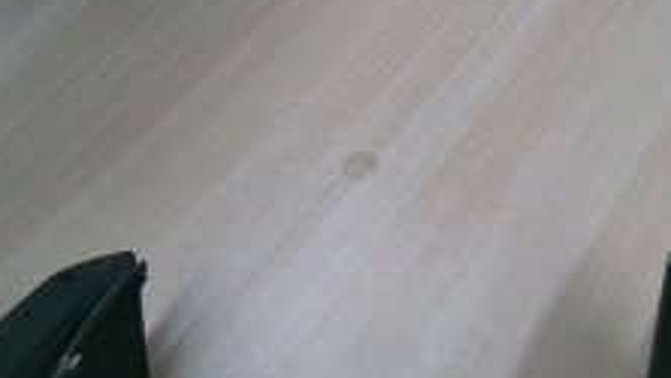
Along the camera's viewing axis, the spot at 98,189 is 0.120 meters out.
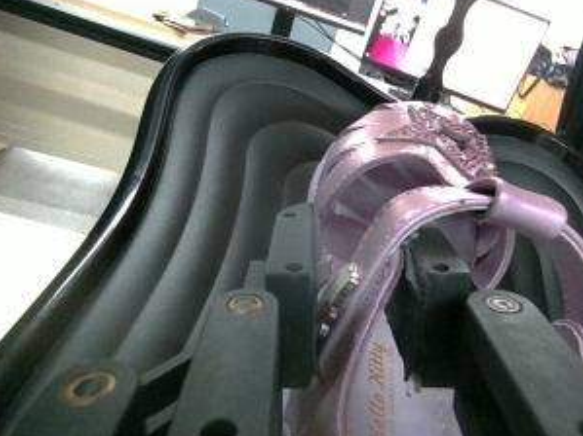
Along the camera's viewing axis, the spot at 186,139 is 0.201 meters out.
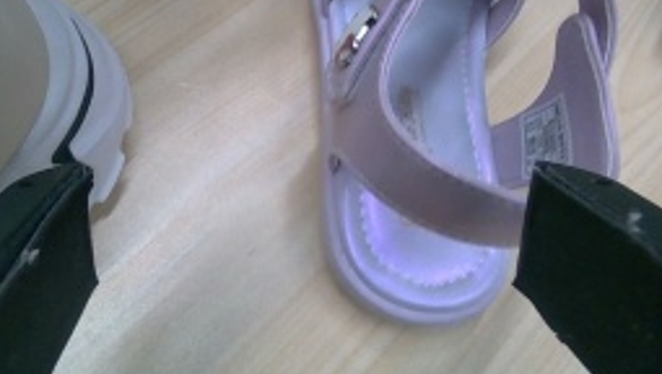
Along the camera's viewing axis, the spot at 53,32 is 0.125 meters out.
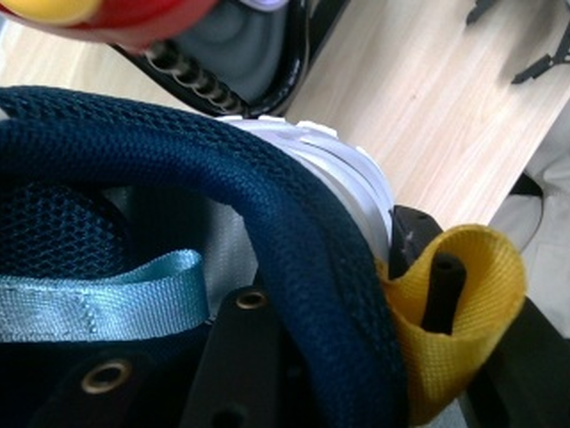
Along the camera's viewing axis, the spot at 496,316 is 0.064 meters out.
